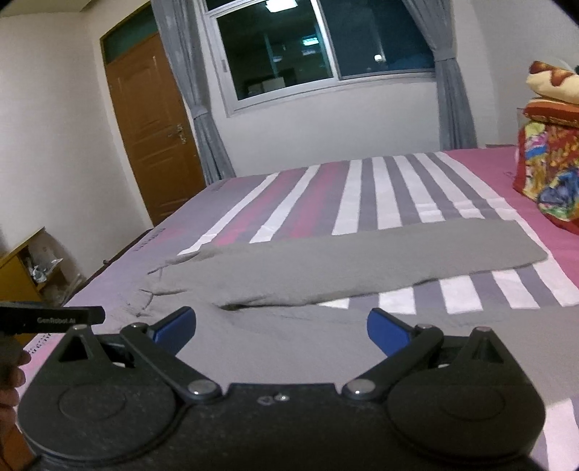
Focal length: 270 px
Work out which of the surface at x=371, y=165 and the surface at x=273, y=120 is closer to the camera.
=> surface at x=371, y=165
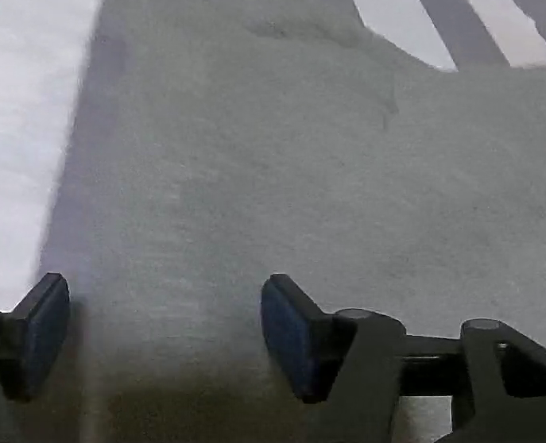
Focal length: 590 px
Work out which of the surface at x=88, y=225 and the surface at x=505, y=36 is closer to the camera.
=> surface at x=88, y=225
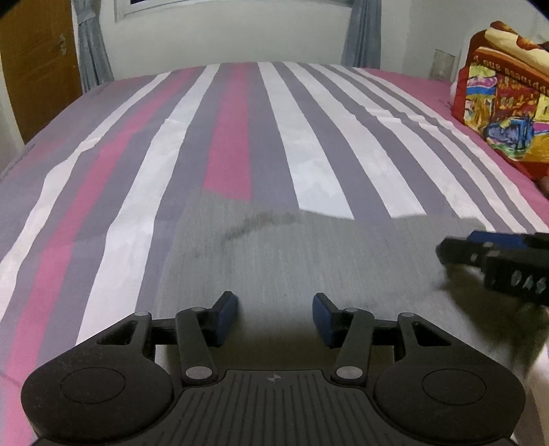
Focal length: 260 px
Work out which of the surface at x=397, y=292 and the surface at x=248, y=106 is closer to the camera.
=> surface at x=397, y=292
